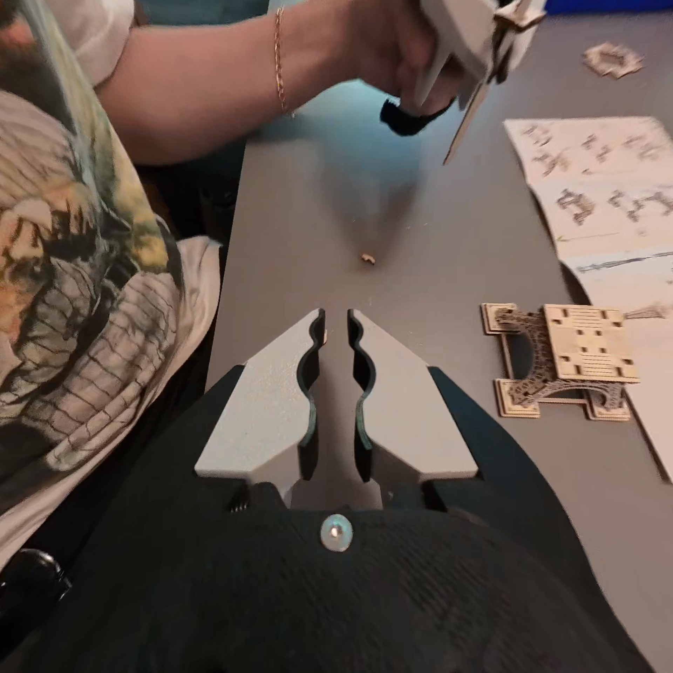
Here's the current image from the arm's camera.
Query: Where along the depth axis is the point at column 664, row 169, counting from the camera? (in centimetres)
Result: From the lens, the point at column 664, row 169 is about 27.4 centimeters away.
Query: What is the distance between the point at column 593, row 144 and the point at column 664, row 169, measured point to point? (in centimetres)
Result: A straight line from the point at column 593, row 144 to the point at column 664, row 169 would be 6.7 centimeters long.
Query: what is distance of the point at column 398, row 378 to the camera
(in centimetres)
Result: The camera is separated from the point at column 398, row 378 by 8.9 centimeters.
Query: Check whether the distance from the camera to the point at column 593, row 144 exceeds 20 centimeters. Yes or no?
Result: Yes.
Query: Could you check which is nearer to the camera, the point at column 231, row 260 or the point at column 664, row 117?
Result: Of the point at column 231, row 260 and the point at column 664, row 117, the lower depth value goes to the point at column 231, row 260.
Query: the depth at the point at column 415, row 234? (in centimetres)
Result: The scene depth at the point at column 415, row 234 is 24.4 centimeters.
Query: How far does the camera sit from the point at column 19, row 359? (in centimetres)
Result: The camera's distance to the point at column 19, row 359 comes out to 16.6 centimeters.
